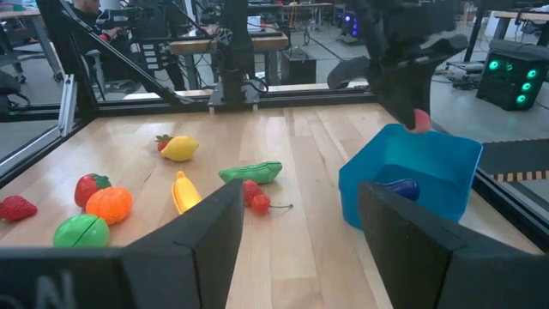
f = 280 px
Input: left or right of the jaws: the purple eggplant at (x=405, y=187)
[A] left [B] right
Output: B
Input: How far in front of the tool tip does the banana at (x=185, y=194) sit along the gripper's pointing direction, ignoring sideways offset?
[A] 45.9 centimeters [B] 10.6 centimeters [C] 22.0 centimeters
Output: C
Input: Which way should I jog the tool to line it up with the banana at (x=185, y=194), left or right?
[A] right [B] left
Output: B
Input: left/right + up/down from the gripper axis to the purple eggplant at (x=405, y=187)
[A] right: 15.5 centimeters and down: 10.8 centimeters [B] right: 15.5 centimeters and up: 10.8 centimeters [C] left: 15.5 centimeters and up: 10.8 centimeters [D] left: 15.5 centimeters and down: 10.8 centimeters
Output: A
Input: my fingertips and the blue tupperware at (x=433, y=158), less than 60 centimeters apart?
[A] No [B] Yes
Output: B
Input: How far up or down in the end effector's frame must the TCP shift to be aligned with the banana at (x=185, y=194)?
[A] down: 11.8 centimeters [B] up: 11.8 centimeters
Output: A
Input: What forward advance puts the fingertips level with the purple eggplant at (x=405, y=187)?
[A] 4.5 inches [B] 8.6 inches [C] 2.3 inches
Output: B
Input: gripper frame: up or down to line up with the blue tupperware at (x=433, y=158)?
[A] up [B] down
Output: B
